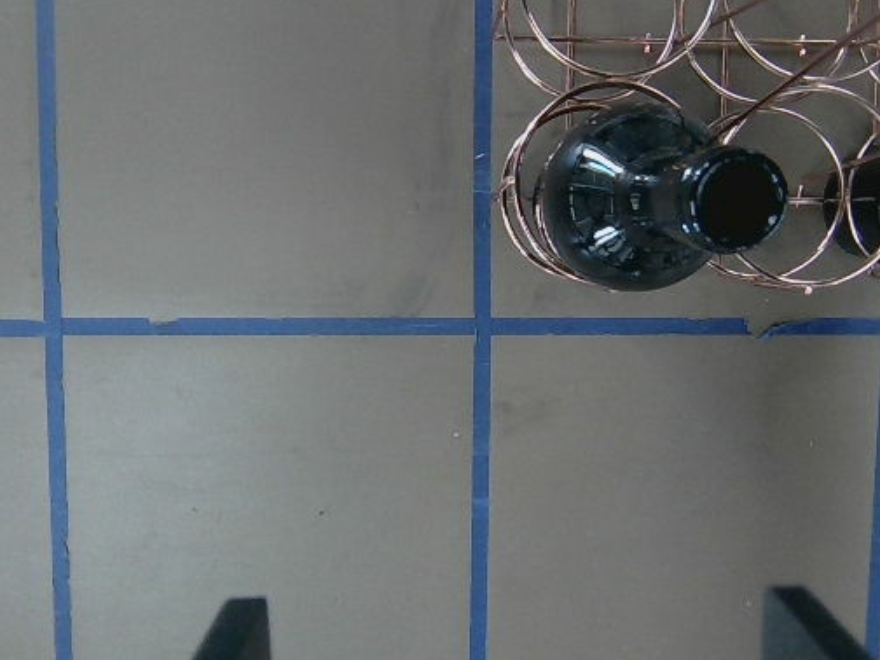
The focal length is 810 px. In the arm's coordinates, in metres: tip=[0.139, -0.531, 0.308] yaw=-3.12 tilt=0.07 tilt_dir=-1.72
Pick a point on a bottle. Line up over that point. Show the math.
Bottle: pixel (643, 196)
Spot straight below the gripper: (467, 398)
Error right in the image ≈ 0.053 m
Error up in the image ≈ 0.093 m
Image right, in the arm's axes = (cos(yaw), sin(yaw)) = (cos(-3.12), sin(-3.12)) = (-1.000, -0.022)
Image up, in the arm's axes = (-sin(yaw), cos(yaw)) = (0.022, -1.000)
Move = error right × image right + error up × image up = 0.053 × (-1.000, -0.022) + 0.093 × (0.022, -1.000) = (-0.051, -0.094) m
Goal = tip + move = (0.139, -0.531) + (-0.051, -0.094) = (0.088, -0.625) m
Distance to move = √((-0.051)² + (-0.094)²) = 0.107 m
Lined up before the move (within 0.02 m)? 0.107 ≥ 0.02, so no
